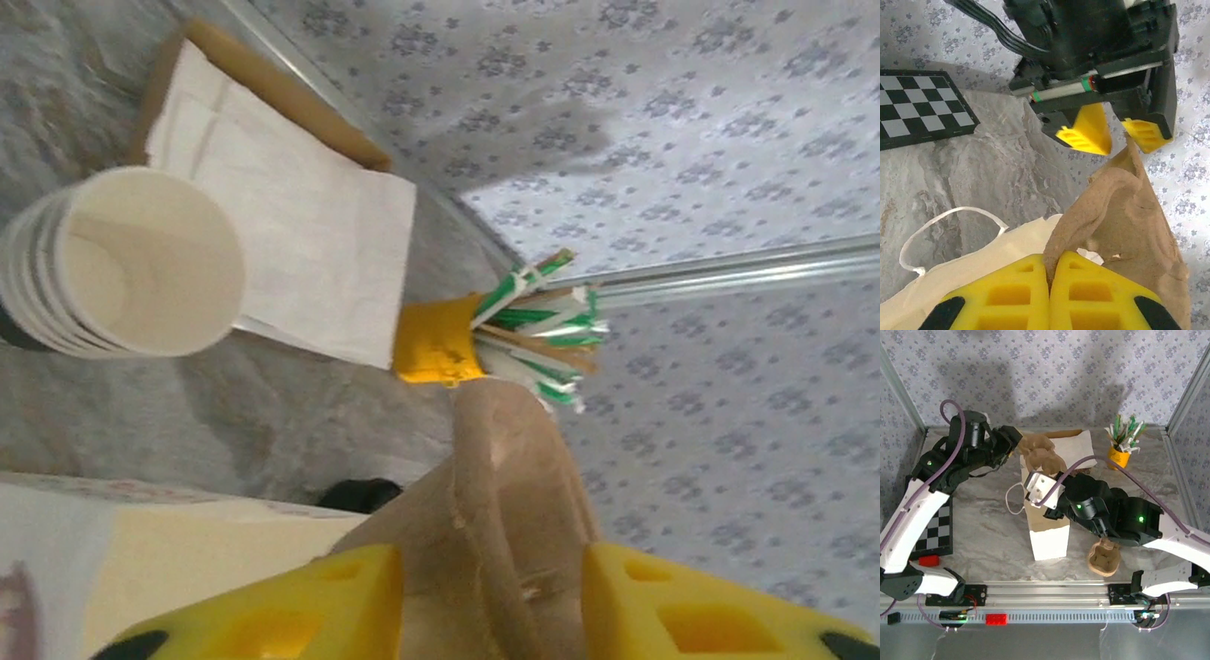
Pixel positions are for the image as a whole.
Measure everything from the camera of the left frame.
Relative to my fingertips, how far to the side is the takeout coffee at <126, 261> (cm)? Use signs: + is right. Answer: -21.7
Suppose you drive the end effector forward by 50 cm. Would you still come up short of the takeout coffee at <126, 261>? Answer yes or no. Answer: no
